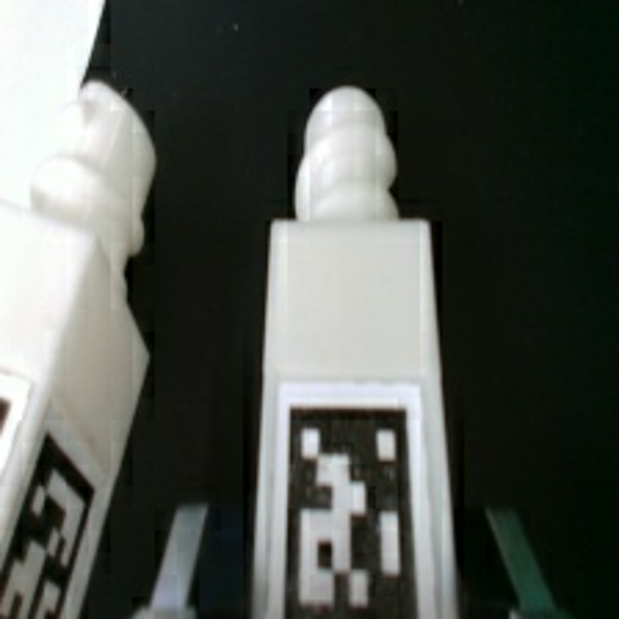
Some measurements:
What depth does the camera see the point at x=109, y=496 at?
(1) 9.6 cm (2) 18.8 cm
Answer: (1)
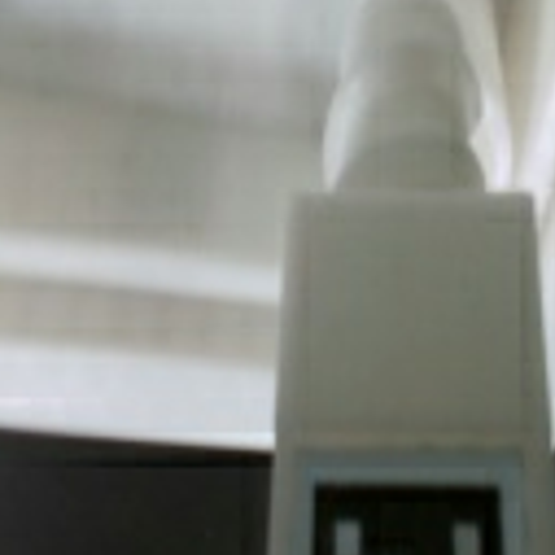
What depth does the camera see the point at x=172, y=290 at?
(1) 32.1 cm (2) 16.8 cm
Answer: (2)
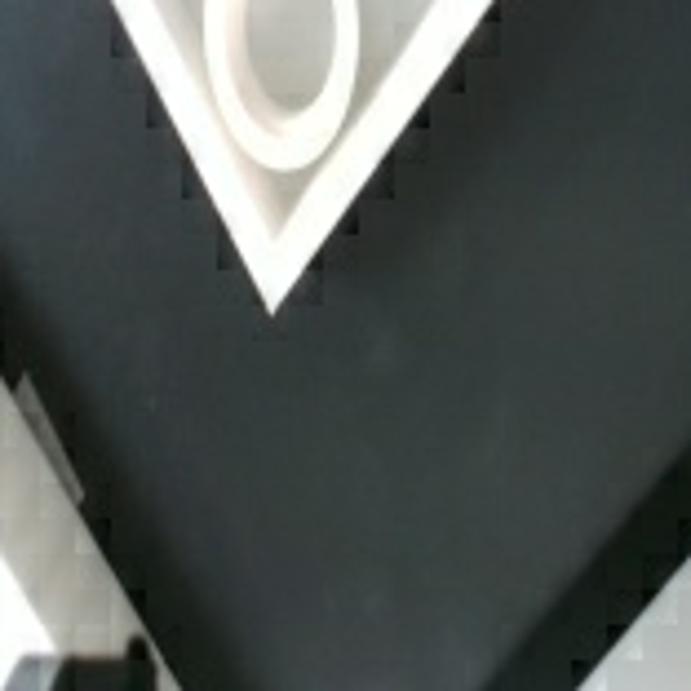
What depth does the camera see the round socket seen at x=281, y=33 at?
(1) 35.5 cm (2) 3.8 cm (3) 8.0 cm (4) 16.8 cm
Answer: (4)
